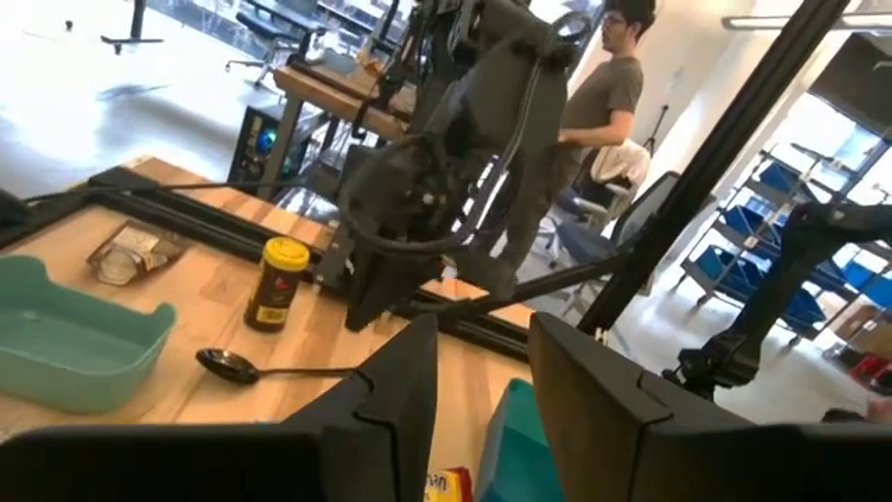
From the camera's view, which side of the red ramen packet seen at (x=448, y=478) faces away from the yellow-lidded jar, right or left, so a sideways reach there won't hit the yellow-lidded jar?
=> Right.
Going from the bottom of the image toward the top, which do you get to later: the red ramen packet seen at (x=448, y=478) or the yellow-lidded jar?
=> The yellow-lidded jar.
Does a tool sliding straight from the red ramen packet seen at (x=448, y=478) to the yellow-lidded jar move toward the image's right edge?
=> No.
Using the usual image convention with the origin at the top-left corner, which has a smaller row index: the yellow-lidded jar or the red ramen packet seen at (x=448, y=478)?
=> The yellow-lidded jar.
